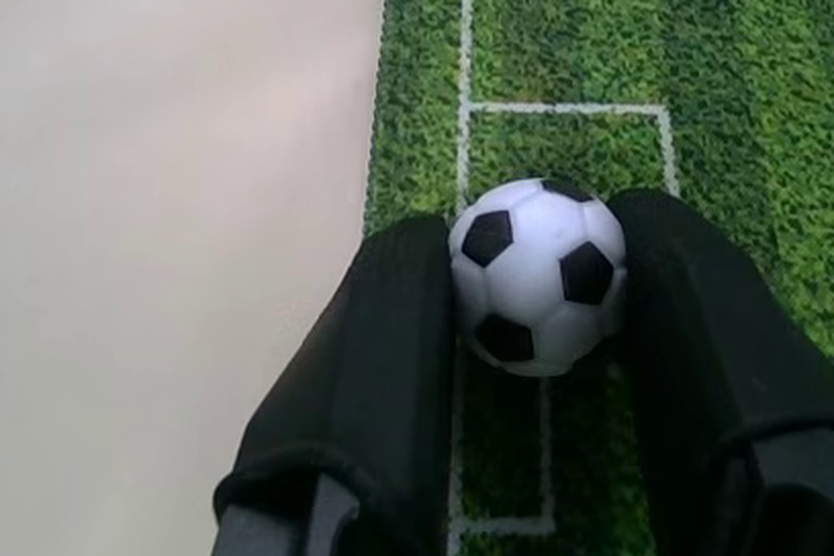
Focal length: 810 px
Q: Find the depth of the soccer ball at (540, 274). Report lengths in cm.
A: 8.2 cm.
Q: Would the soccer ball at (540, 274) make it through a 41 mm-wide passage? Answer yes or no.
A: Yes.
